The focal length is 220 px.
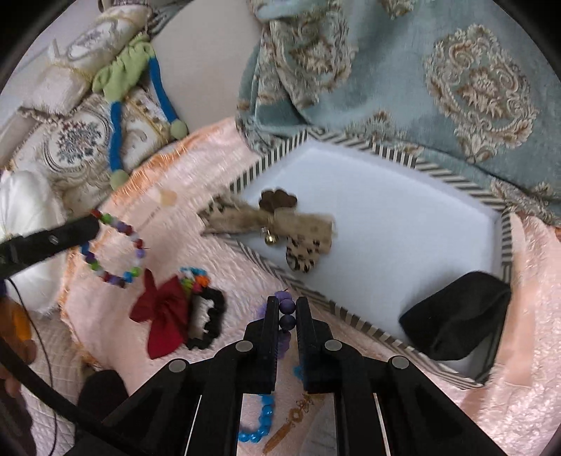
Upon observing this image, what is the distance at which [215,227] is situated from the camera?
0.203m

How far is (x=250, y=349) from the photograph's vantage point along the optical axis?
0.074 metres

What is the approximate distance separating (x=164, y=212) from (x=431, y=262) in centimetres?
39.3

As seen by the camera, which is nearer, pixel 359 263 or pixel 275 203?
pixel 359 263

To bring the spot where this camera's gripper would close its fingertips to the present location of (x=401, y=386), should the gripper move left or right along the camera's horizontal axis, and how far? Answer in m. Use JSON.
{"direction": "right", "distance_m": 0.038}

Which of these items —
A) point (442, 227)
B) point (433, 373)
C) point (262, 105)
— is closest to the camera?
point (433, 373)

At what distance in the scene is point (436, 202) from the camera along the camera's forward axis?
222mm

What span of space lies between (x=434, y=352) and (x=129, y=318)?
0.297 meters

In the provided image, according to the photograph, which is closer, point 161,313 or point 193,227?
point 161,313

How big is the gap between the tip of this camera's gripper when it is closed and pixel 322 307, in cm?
6.0

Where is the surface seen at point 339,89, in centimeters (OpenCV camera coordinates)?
(10.0, -27.7, 29.2)

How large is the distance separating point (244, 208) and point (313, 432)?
204 mm

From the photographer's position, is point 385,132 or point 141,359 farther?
point 385,132

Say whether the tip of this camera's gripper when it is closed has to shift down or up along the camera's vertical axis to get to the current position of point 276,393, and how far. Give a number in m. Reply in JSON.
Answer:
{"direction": "down", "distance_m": 0.079}

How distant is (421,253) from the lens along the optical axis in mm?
192

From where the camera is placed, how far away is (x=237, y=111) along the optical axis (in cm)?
37.8

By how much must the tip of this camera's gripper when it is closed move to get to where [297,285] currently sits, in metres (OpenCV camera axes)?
(0.011, -0.007, 0.042)

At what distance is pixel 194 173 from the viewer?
15.00 inches

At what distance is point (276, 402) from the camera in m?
0.140

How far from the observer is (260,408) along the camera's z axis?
13.8cm

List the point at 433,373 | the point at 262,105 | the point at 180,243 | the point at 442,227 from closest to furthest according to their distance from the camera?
the point at 433,373 → the point at 442,227 → the point at 180,243 → the point at 262,105

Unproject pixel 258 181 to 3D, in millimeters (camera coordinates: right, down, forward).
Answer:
(-33, -95, 292)

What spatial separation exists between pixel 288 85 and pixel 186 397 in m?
0.430

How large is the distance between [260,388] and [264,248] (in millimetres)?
166

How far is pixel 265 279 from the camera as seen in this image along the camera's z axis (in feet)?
0.698

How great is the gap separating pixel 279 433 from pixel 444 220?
0.912ft

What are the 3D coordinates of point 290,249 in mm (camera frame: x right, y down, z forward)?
(8, 1, 208)
